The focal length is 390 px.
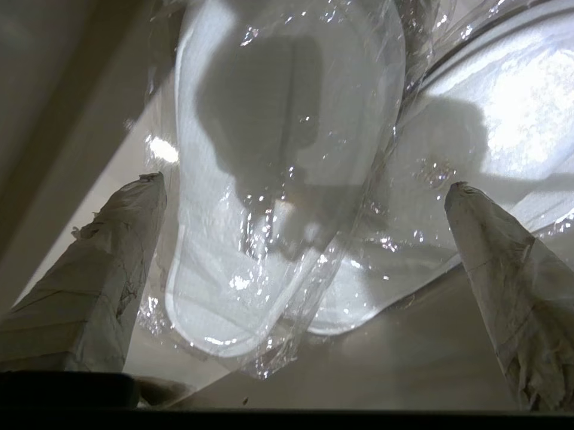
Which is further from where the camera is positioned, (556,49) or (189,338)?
(189,338)

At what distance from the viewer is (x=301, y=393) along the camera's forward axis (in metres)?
0.338

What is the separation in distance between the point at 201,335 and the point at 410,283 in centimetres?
16.1

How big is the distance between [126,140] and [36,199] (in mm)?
102

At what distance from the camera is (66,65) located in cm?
23.4

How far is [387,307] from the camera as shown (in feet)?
0.925

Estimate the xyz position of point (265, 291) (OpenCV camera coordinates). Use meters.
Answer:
(-0.015, 0.053, 0.271)

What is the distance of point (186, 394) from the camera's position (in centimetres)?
44.4

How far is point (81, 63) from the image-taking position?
23.4cm

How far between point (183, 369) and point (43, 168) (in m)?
0.250

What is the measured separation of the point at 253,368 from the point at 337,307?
14.6cm

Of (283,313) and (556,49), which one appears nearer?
(556,49)

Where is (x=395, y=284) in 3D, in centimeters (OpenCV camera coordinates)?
(7.3, 4.7, 26.1)

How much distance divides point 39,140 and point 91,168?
0.127 feet

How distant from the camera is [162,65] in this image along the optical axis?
0.224 metres

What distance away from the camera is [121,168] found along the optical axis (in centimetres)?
27.5

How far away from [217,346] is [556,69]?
273 millimetres

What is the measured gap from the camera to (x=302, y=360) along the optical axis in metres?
0.345

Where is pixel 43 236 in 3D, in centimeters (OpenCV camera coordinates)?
(-20.5, 1.8, 31.9)

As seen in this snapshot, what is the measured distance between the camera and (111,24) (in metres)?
0.220
